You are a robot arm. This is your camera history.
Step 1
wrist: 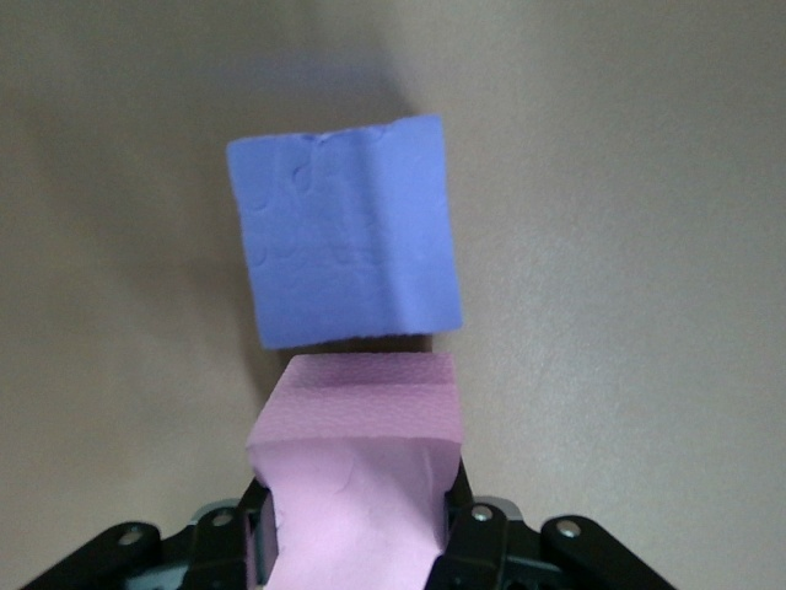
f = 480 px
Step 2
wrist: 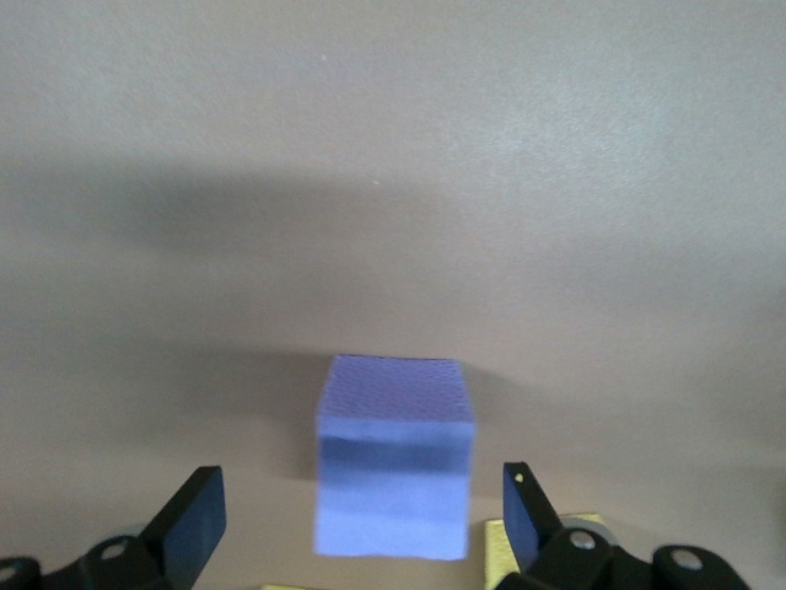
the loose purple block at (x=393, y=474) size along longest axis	3.2 in
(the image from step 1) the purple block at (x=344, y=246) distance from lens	5.0 in
